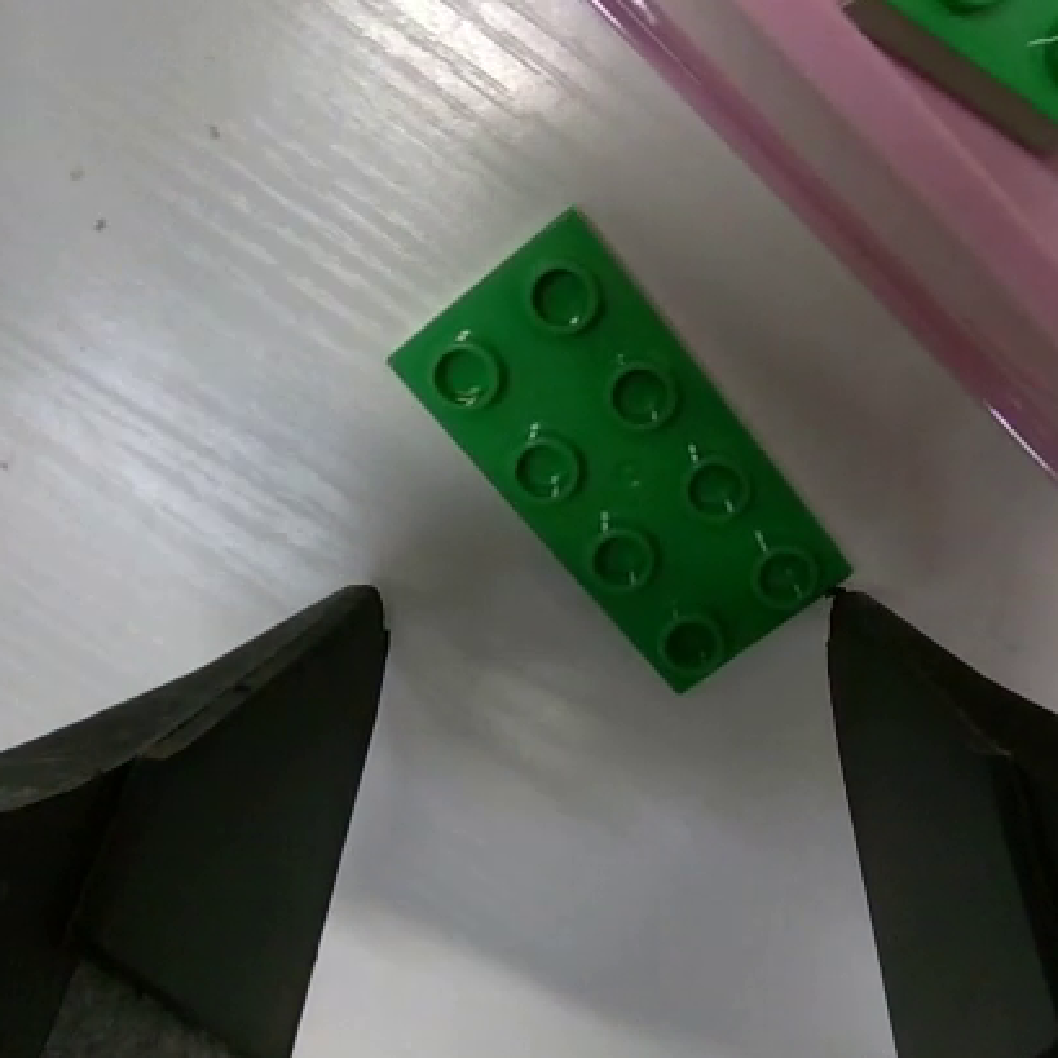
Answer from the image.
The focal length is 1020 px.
- Judging by the image, how wide do you think the green lego at pixel [552, 373] is?
- Around 3.1 centimetres
- What would the green lego at pixel [552, 373] measure tip to tip?
- Around 6.1 centimetres
- distance camera the green lego at pixel [552, 373]
- Around 13.3 centimetres
